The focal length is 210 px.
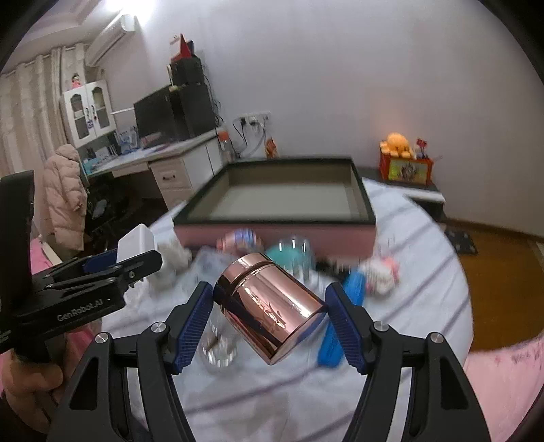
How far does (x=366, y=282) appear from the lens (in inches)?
8.03

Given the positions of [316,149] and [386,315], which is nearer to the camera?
[386,315]

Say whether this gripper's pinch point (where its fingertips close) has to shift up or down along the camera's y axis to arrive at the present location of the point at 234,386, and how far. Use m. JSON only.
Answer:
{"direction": "down", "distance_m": 0.099}

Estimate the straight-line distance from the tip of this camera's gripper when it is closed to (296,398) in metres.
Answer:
0.104

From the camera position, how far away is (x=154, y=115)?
1.326 m

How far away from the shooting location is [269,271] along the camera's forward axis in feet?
0.358

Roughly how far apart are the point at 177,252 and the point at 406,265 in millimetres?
303

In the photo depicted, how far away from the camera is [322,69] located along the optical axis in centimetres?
97.1

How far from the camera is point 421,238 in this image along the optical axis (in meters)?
0.255

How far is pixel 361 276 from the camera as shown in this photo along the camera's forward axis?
0.664ft

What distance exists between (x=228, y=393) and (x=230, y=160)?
1485mm

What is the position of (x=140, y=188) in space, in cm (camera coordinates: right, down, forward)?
(-157.0, -55.9, 221.7)

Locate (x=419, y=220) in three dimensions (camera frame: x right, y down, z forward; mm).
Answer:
(256, -21, 286)

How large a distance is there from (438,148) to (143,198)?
303.6cm

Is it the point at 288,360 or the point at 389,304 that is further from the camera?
the point at 389,304

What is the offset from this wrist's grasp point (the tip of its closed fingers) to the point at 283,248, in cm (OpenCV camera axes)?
(1.7, -1.9, 11.3)

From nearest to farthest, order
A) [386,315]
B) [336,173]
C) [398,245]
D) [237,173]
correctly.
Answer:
[386,315], [398,245], [336,173], [237,173]

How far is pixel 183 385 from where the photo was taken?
0.489 feet

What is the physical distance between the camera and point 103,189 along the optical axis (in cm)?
147.9

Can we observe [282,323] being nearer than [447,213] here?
Yes

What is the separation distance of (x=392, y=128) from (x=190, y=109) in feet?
4.273

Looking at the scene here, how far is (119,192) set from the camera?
1.605m

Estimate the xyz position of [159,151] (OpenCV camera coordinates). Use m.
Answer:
(-0.689, -0.520, 1.133)

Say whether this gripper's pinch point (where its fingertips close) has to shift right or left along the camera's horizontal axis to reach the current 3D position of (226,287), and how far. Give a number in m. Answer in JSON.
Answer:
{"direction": "left", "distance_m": 0.022}

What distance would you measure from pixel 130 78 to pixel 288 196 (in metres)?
2.228

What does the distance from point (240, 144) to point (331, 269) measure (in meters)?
1.445

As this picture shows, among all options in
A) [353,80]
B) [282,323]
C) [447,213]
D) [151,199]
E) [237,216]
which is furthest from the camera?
[151,199]
